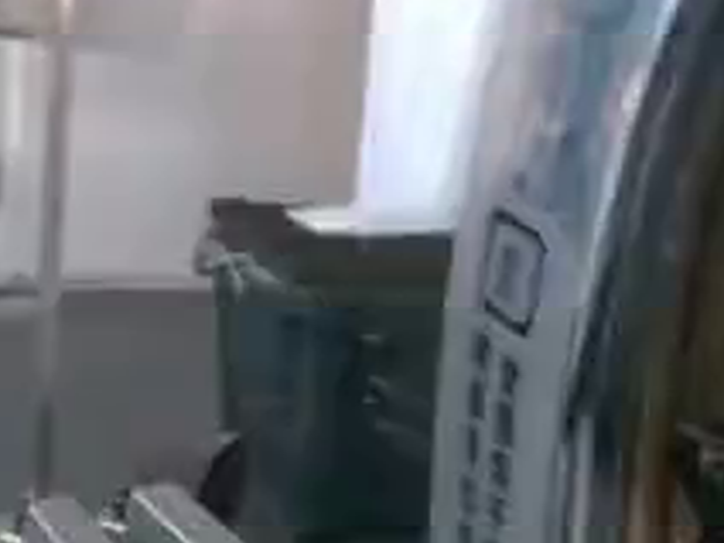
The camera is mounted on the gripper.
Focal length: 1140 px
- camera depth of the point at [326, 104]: 3348 millimeters
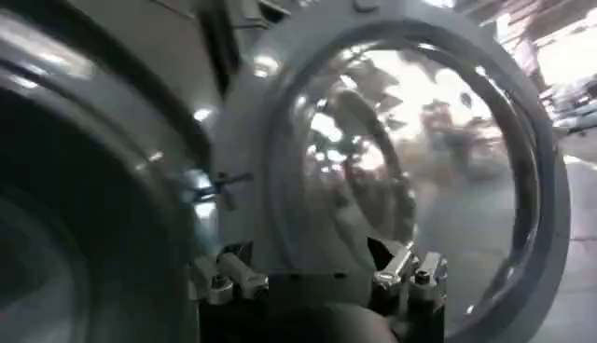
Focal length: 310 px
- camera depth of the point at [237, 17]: 553 millimeters
